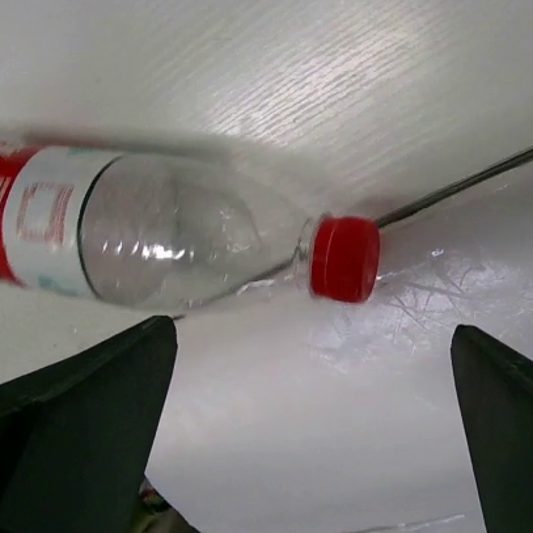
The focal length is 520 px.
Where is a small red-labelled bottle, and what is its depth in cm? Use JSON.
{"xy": [149, 232], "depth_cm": 17.8}
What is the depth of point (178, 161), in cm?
21.7
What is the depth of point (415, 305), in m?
0.219
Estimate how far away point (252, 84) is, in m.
0.208
